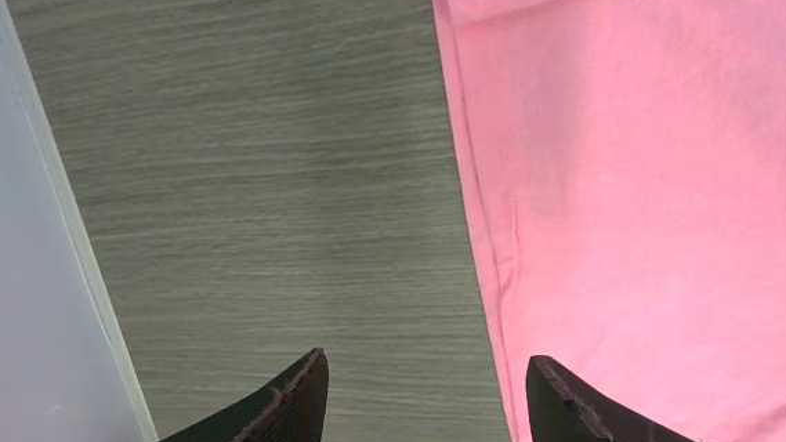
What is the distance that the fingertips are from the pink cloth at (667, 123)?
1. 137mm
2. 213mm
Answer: 1
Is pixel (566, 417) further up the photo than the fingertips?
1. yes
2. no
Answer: 2
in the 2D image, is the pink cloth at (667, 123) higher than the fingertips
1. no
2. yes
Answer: 2
